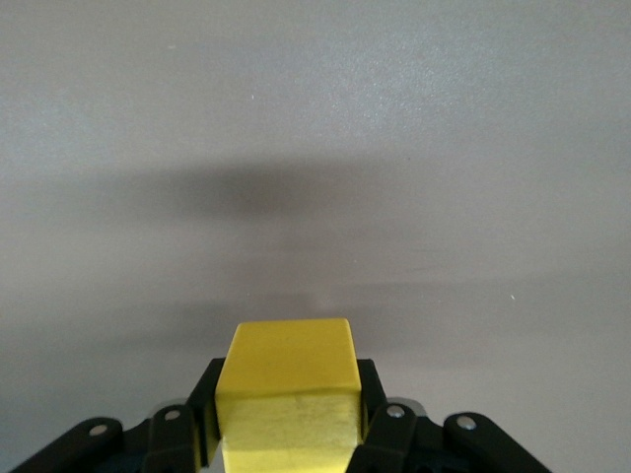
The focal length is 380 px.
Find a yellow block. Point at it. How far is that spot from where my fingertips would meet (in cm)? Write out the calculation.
Where the fingertips would meet: pixel (292, 376), depth ≈ 16.4 cm
Yellow block: pixel (288, 393), depth ≈ 12.3 cm
Ahead = object depth - fingertip depth = 12.3 - 16.4 = -4.1 cm
Right of the fingertips ≈ 0.1 cm
Down from the fingertips ≈ -0.9 cm
Straight-line distance = sqrt(ahead^2 + right^2 + down^2) = sqrt((-4.1)^2 + 0.1^2 + (-0.9)^2) = 4.2 cm
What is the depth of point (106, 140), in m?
0.199
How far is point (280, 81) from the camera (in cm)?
18.9
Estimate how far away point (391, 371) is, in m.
0.227
